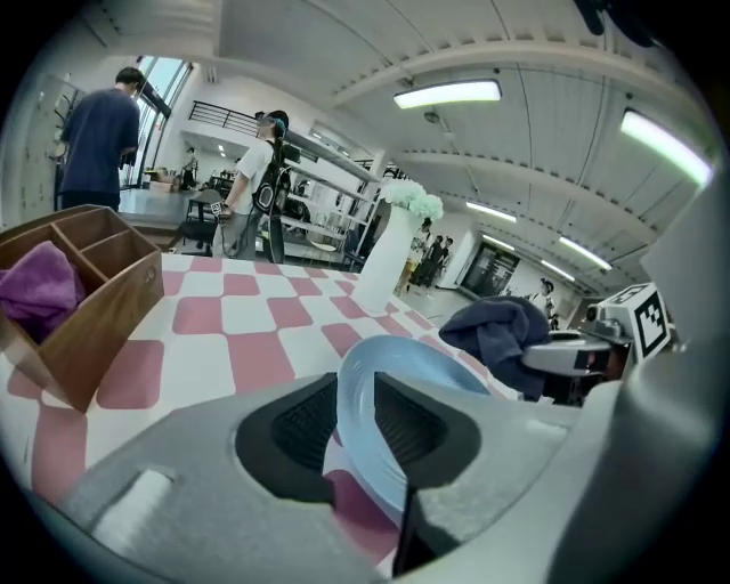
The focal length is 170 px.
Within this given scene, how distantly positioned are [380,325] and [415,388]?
0.940 ft

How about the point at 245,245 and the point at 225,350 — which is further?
the point at 245,245

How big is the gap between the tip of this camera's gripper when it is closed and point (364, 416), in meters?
0.097

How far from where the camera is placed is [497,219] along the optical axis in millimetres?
4011

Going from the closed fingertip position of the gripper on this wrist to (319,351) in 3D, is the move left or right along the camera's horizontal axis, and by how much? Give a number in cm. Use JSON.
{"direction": "left", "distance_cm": 6.4}

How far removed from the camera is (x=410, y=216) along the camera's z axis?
32.9cm

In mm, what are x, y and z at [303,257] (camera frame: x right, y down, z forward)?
(-986, -564, 2910)

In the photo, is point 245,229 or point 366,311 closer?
point 366,311

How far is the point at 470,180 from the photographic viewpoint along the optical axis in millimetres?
2945

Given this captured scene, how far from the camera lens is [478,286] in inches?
208.79

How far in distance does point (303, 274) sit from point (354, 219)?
2790 millimetres

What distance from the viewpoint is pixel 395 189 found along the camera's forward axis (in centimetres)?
32.4

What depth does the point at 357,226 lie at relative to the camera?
3384 millimetres

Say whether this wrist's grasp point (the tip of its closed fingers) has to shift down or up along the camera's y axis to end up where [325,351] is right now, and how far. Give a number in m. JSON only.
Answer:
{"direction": "down", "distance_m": 0.035}

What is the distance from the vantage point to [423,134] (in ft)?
7.519

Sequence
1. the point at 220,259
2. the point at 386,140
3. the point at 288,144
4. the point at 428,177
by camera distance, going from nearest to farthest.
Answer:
1. the point at 220,259
2. the point at 288,144
3. the point at 386,140
4. the point at 428,177

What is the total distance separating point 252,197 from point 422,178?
429.1 cm

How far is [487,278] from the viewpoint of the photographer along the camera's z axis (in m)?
5.095

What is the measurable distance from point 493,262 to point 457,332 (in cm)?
653.6

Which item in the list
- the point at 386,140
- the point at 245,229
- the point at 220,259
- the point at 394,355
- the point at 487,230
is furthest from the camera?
the point at 487,230

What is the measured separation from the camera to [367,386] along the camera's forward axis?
0.658 ft

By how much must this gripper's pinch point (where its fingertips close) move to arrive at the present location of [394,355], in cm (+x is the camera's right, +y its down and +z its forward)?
(4.5, 5.0, 14.8)

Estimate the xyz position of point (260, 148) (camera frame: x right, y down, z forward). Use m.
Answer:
(-0.667, -0.943, 0.867)

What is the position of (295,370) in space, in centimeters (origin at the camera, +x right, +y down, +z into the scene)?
(-7.6, 9.5, 18.6)

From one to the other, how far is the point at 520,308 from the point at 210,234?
2099mm

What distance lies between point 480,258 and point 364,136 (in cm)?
514.5

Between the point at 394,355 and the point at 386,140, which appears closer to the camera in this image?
the point at 394,355
